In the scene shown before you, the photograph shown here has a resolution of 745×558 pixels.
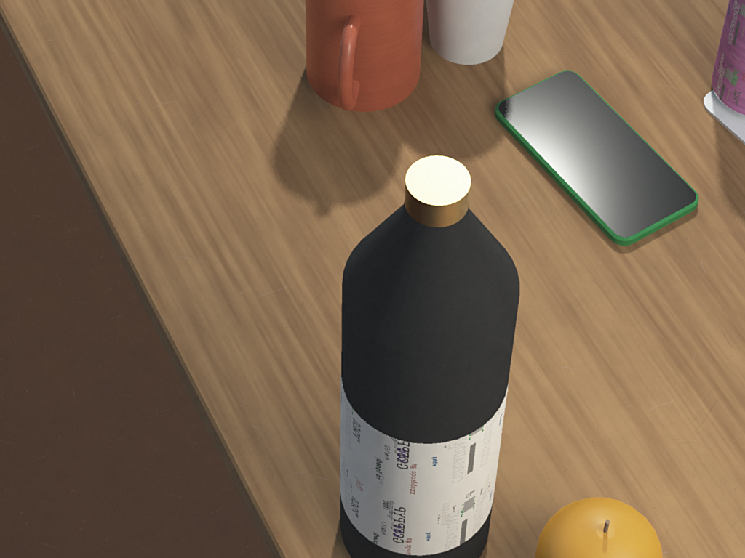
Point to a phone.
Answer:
[596, 158]

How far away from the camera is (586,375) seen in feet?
3.906

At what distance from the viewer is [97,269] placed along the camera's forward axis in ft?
7.943

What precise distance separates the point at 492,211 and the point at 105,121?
0.276 meters

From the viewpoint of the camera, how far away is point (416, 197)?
2.856 ft

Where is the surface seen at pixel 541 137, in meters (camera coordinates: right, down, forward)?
(0.116, -0.097, 1.301)

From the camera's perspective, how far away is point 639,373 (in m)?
1.192

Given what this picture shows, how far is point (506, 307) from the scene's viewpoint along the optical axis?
92.3 centimetres

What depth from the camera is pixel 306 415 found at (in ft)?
3.833

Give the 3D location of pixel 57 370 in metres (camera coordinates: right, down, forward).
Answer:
(-0.385, 0.112, 2.325)

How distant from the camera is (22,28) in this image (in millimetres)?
1368

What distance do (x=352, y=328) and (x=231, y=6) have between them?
0.513m

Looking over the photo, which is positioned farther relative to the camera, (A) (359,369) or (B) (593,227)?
(B) (593,227)

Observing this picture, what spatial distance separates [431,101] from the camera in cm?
133.1

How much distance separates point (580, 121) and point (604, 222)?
0.090 metres

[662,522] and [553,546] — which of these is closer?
[553,546]

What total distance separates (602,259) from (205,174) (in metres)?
0.272
